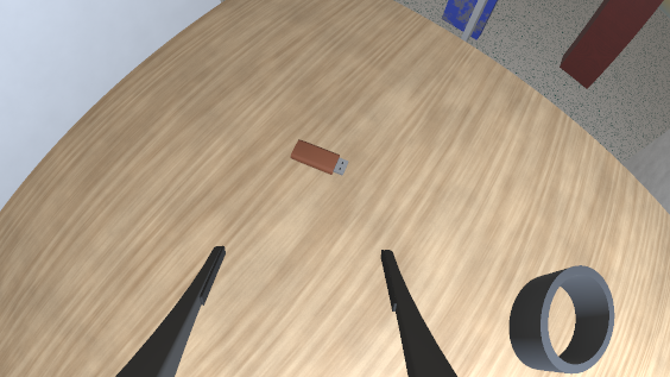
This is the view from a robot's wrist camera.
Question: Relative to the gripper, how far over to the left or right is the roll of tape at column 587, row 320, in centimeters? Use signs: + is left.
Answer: -25.6

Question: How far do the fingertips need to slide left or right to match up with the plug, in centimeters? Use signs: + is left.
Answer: -0.5

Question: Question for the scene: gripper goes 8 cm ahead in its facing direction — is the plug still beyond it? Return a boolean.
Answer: true

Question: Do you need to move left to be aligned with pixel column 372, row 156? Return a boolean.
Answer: false

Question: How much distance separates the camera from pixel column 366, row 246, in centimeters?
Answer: 27.4

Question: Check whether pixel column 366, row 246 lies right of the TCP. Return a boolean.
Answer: true

